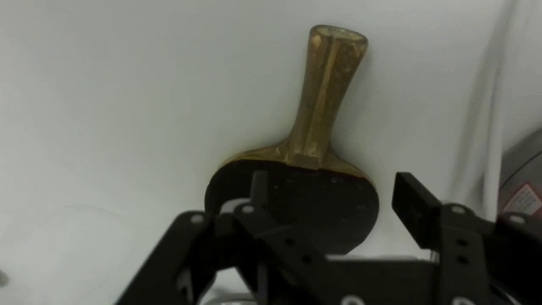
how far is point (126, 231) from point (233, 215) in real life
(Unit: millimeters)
267 mm
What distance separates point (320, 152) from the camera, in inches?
9 in
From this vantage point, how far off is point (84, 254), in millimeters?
371 mm
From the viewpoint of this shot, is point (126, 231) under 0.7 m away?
Yes
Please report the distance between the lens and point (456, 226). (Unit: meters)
0.10 m
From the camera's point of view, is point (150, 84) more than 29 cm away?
No
